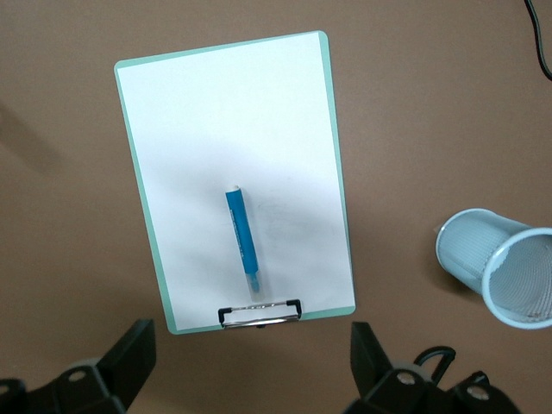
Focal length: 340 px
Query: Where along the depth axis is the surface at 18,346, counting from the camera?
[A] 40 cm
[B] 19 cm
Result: A
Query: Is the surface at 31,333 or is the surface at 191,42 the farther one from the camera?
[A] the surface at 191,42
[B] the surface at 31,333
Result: B
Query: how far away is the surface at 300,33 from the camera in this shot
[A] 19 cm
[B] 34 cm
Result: B
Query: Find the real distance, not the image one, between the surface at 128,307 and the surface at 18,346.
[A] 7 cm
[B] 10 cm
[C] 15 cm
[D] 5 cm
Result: C
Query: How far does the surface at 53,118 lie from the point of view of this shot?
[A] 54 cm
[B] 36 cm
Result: B
